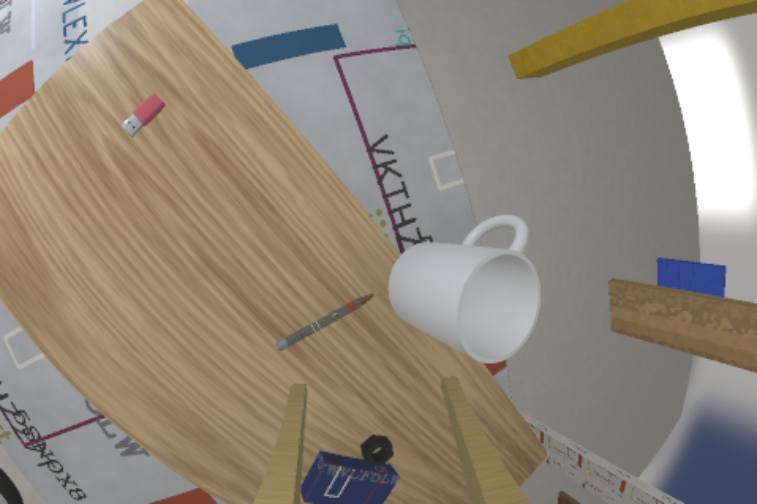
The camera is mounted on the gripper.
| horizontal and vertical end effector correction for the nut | 16 millimeters to the right and 177 millimeters down |
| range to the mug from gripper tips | 155 millimeters |
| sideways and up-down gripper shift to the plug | 150 millimeters to the left and 114 millimeters up |
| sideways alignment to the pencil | 29 millimeters to the left |
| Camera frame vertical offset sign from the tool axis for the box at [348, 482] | down |
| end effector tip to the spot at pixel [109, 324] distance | 200 millimeters |
